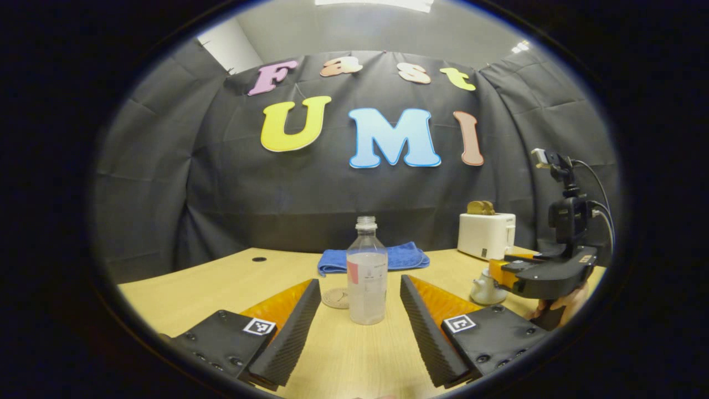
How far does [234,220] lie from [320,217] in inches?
17.38

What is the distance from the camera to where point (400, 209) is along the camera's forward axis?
676mm

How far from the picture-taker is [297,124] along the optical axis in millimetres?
709

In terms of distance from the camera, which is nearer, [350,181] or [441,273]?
[441,273]

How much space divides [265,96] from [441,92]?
975 mm

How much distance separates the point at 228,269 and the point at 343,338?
0.478m

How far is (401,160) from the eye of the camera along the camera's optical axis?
679 mm

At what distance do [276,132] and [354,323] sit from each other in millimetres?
854

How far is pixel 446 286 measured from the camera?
34.8 cm

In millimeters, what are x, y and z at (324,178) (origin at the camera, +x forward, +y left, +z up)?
(691, 117, 118)

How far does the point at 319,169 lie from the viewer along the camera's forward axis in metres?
0.693

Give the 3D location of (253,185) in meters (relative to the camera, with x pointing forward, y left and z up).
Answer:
(0.702, 0.451, 0.093)

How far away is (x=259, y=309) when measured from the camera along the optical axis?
0.269 ft

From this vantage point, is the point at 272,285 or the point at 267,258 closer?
the point at 272,285

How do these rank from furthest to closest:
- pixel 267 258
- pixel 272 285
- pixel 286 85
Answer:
1. pixel 286 85
2. pixel 267 258
3. pixel 272 285

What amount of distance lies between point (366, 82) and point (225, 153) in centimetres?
84.5

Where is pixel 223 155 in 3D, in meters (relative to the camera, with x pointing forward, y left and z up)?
(0.712, 0.683, 0.291)

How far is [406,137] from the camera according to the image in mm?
678

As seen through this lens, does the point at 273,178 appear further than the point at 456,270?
Yes

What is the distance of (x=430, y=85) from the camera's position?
2.259ft

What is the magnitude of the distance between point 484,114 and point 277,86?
1.200 metres

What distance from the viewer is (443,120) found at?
67.7 centimetres

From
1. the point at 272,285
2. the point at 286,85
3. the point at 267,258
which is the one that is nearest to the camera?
the point at 272,285
